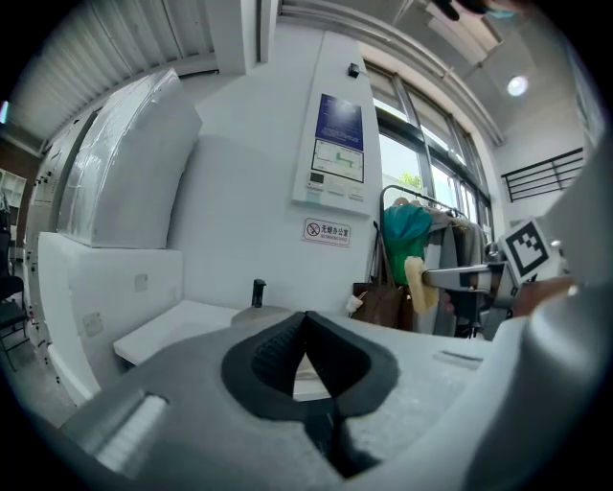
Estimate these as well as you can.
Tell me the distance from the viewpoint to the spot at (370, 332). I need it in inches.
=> about 2.8 in
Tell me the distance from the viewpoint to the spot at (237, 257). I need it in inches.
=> about 24.8 in
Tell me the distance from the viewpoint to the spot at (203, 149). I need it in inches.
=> about 24.3 in
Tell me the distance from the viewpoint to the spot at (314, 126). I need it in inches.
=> about 28.0 in
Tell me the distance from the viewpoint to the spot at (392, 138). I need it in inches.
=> about 51.5 in
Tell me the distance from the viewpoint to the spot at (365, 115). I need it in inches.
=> about 31.2 in
